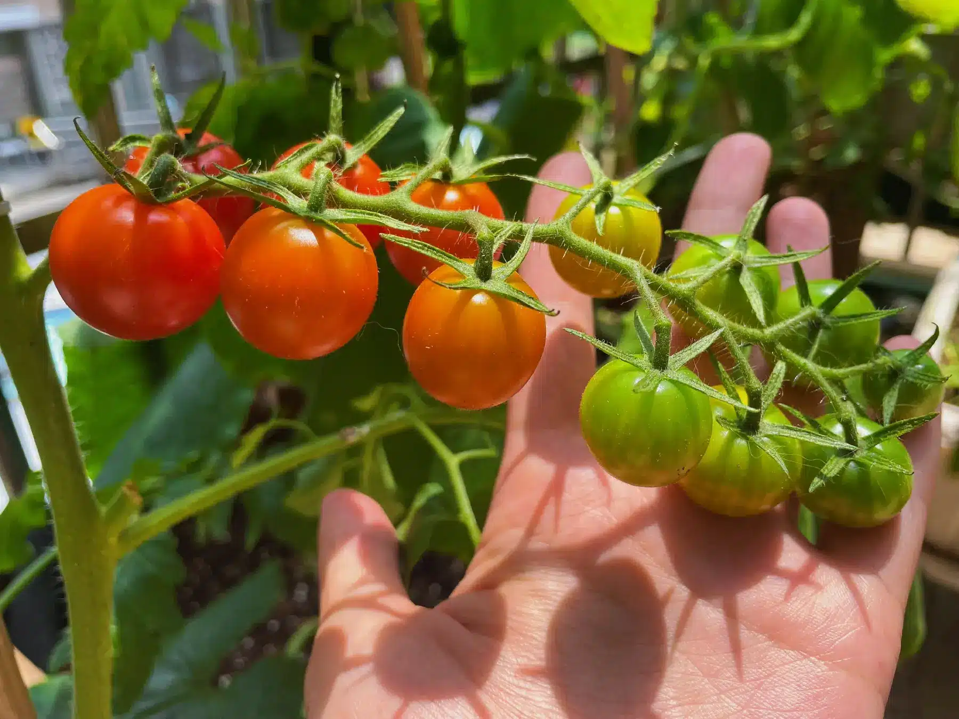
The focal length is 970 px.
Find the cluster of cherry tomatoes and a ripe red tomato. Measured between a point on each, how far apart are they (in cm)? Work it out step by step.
Cluster of cherry tomatoes: at (486, 330), depth ≈ 16.3 cm
Ripe red tomato: at (136, 263), depth ≈ 16.6 cm
Offset in the image plane ≈ 6.1 cm
Depth offset = 16.6 − 16.3 = 0.3 cm
Straight-line distance = √(offset in the image plane² + depth offset²) = √(6.1² + 0.3²) = 6.1 cm
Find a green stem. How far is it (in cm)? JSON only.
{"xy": [283, 465], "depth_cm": 22.3}
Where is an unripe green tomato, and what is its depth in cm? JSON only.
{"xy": [643, 426], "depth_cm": 16.4}
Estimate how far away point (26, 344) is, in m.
0.191
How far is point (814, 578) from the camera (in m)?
0.213
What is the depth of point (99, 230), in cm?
16.6
